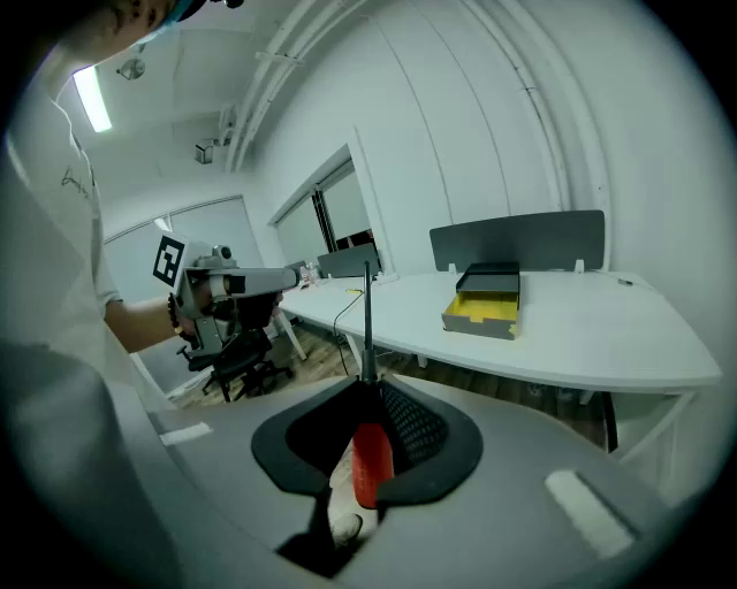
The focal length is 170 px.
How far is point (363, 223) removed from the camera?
152.5 cm

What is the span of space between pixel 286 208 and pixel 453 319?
2.497m

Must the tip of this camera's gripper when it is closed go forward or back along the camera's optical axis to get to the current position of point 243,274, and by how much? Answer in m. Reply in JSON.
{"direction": "forward", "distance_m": 0.065}

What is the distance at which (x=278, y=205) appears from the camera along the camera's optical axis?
81.95 inches

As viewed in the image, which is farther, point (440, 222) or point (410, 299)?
point (440, 222)

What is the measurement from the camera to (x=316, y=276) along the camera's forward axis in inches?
63.59

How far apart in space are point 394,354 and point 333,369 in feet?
1.932

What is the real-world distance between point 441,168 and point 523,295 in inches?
29.55

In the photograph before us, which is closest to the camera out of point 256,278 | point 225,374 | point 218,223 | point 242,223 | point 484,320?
point 256,278

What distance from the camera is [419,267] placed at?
1121mm

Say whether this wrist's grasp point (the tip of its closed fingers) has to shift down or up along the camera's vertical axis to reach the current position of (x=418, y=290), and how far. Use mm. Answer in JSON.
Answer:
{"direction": "up", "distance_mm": 58}

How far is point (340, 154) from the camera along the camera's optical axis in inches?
46.83

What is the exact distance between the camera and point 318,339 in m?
2.157

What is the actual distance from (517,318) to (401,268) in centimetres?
87.2

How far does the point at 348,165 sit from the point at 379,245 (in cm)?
84.5

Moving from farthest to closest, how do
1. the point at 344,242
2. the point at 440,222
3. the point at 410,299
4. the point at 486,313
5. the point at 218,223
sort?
1. the point at 218,223
2. the point at 344,242
3. the point at 440,222
4. the point at 410,299
5. the point at 486,313

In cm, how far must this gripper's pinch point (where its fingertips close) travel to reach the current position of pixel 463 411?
6.6

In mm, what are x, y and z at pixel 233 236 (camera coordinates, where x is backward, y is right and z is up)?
(-2228, -2135, 860)

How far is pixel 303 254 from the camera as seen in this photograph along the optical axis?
2368 mm

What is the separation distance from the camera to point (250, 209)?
2375 mm

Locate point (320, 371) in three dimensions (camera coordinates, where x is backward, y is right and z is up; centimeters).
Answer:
(-156.4, -48.2, -77.1)

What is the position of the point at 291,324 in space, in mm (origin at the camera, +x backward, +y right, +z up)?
(-2875, -1381, -589)

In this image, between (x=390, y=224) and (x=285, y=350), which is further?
(x=285, y=350)

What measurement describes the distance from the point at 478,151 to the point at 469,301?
0.746 metres

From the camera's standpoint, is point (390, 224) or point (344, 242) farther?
point (344, 242)

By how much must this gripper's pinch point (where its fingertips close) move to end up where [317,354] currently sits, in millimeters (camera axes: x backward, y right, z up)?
(-1739, -592, -661)

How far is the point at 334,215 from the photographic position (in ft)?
5.659
